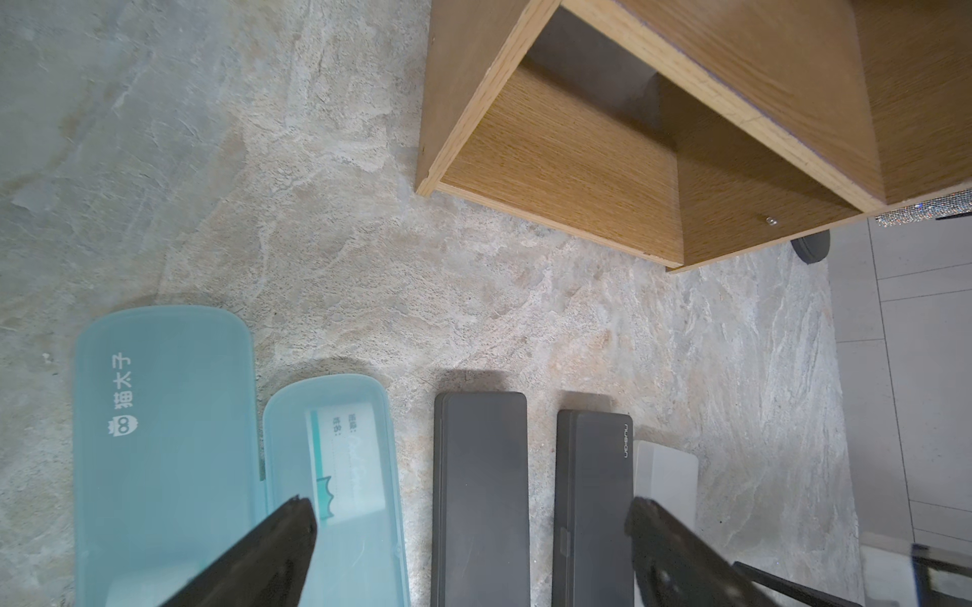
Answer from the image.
For alignment with the logo-printed translucent teal-blue round-ended case located at (164, 447), is a left correction of the hand required? Reply YES or NO.
=> YES
Would moving the gripper 90 mm in its pointing direction leave it still before the logo-printed translucent teal-blue round-ended case located at (164, 447)? Reply YES or NO.
=> NO
